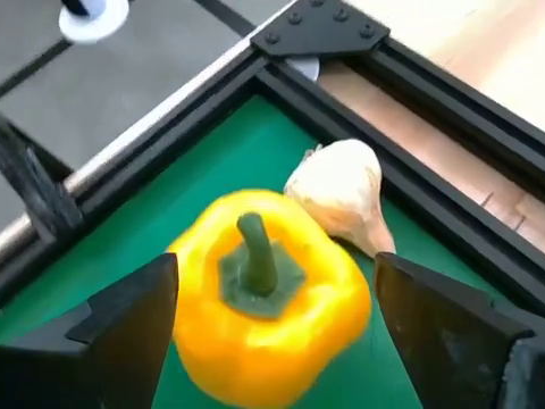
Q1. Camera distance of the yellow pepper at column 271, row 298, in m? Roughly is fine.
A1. 0.12 m.

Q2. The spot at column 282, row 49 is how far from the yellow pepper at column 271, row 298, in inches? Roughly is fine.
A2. 7 in.

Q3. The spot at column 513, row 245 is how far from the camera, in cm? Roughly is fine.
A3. 18 cm.

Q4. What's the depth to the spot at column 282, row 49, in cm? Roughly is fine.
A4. 23 cm.

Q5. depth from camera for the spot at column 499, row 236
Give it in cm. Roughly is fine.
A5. 18 cm.

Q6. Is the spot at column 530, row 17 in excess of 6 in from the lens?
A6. Yep.

